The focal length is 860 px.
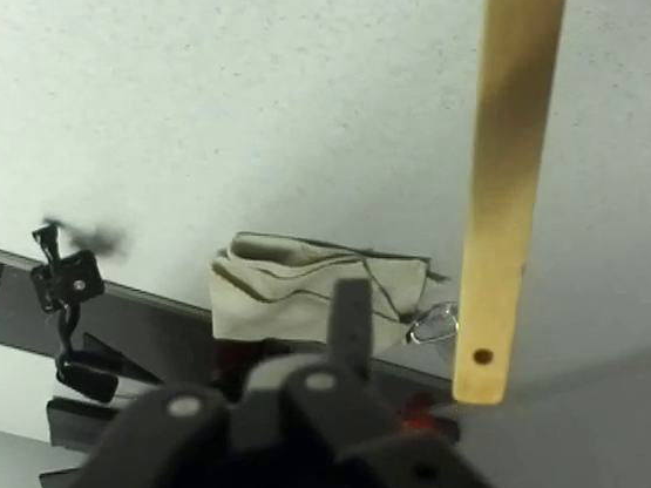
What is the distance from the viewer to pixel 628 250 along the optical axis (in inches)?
19.66

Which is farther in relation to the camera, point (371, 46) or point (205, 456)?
point (371, 46)

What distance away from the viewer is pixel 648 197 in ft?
1.440

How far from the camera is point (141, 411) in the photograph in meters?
0.118

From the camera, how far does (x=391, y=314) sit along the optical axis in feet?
2.081

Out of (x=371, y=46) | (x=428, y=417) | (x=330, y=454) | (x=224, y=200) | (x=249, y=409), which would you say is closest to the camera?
(x=330, y=454)

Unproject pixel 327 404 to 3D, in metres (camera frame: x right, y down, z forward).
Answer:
(0.000, 0.022, 0.119)

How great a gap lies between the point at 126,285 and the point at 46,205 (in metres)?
0.146

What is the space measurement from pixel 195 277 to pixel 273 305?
0.077 m

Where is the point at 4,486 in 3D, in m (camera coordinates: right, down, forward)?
(-0.595, 0.449, 1.648)

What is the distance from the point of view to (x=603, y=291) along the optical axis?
55.9 cm

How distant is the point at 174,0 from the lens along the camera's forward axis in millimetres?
356

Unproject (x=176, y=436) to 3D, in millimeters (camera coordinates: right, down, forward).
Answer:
(-19, 24, 111)

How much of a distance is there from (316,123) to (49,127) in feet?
0.509

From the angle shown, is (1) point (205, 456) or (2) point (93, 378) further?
(2) point (93, 378)

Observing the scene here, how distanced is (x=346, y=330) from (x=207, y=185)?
0.382 m

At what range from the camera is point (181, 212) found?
1.825 feet

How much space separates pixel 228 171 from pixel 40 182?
13.7 centimetres

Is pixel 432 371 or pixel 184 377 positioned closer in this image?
pixel 432 371

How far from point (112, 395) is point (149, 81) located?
68.9 centimetres

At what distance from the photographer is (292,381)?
4.93 inches

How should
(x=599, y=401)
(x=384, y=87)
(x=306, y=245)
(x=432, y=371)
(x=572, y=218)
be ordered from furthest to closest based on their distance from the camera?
(x=432, y=371)
(x=599, y=401)
(x=306, y=245)
(x=572, y=218)
(x=384, y=87)

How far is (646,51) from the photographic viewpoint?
33.4cm
